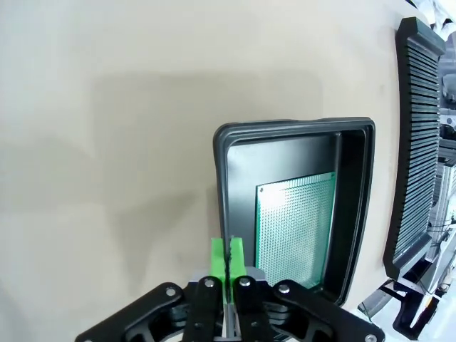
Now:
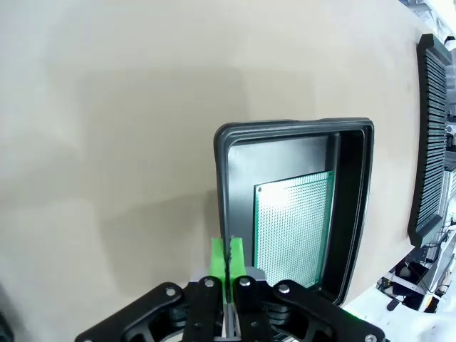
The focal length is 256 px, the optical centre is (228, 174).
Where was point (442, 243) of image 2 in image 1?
[442, 242]
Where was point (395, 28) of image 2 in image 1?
[358, 13]
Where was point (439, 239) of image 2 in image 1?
[439, 237]
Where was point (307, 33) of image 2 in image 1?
[181, 51]
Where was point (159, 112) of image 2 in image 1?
out of view
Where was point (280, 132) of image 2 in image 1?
on the gripper
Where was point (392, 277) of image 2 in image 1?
hidden
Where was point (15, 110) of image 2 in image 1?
out of view
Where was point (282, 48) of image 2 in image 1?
[134, 85]
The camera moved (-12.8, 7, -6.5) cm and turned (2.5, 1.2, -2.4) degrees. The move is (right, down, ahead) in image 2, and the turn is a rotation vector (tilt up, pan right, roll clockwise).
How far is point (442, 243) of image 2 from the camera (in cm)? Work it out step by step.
In image 1: (442, 242)
Lens distortion: too large to triangulate
Depth ≈ 120.0 cm
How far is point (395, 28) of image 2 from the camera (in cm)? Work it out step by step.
In image 1: (358, 13)
Lens distortion: too large to triangulate
Depth ≈ 34.7 cm
